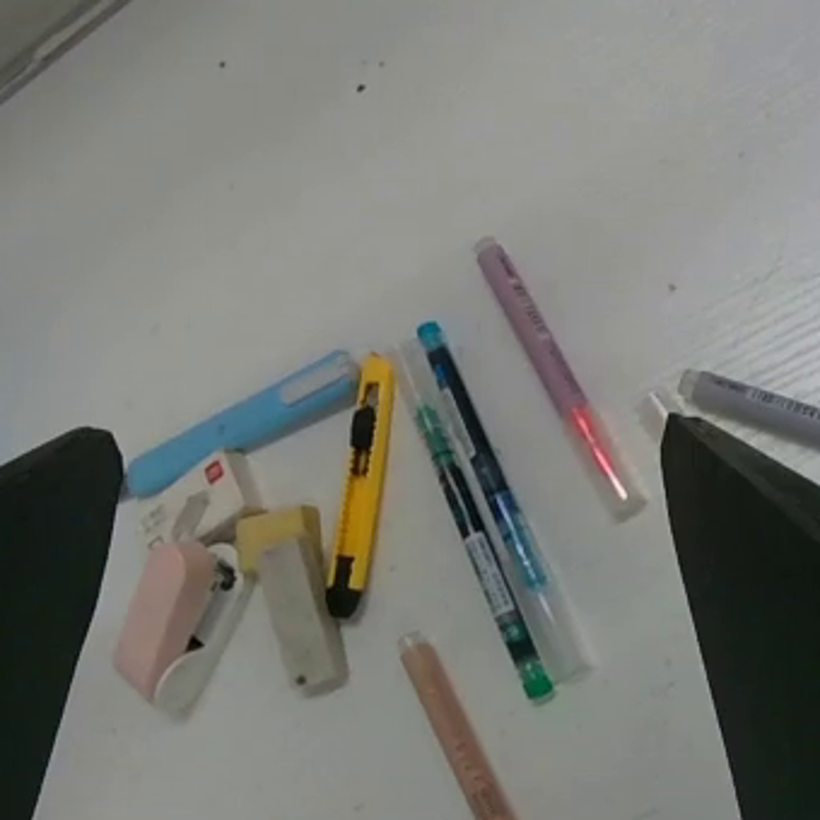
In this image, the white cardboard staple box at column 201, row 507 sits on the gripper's left.
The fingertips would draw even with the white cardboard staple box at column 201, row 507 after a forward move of 11.4cm.
